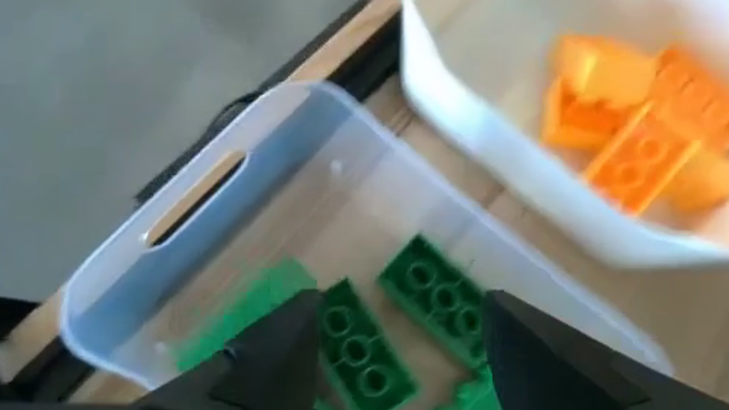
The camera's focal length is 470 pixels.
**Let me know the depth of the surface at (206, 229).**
22.7 centimetres

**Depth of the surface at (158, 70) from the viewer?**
124.0 centimetres

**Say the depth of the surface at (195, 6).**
130.6 centimetres

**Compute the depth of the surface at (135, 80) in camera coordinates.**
122.7 centimetres

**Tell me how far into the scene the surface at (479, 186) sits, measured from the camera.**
27.1 centimetres

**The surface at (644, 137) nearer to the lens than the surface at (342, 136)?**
Yes

